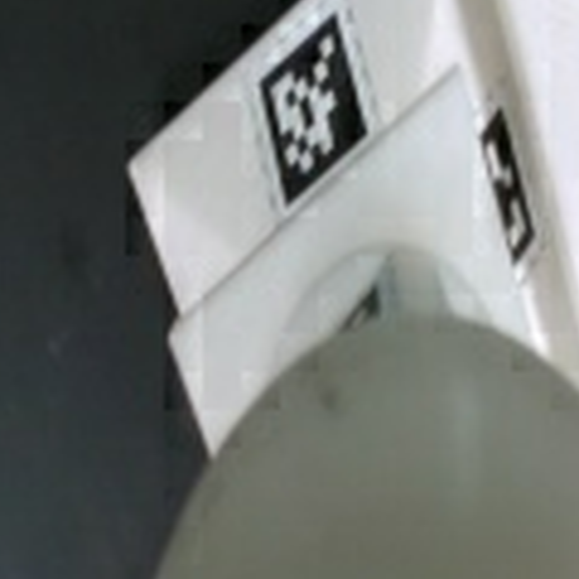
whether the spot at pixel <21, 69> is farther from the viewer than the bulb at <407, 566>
Yes
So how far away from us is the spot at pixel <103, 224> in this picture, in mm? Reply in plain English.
Looking through the camera, the spot at pixel <103, 224> is about 198mm away.
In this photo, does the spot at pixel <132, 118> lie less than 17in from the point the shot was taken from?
Yes
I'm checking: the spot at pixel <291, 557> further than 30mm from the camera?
Yes
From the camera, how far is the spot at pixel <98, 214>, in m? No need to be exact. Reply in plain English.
The spot at pixel <98, 214> is at a depth of 0.20m.
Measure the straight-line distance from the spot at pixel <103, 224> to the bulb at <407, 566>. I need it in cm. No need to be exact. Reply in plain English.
Going straight from the spot at pixel <103, 224> to the bulb at <407, 566> covers 15cm.
